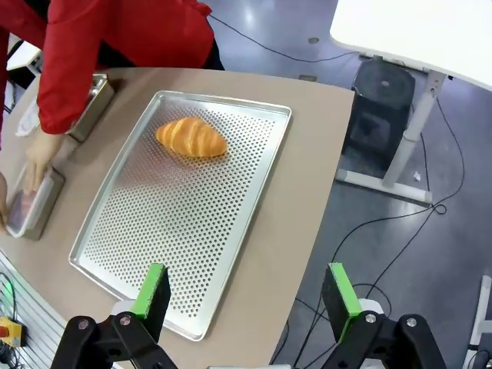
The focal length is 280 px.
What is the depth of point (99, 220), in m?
0.48
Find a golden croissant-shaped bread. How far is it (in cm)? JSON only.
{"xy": [188, 136], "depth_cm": 45.1}
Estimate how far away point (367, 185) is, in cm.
125.1
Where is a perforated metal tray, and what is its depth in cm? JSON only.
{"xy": [174, 211], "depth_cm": 44.9}
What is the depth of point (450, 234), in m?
1.08
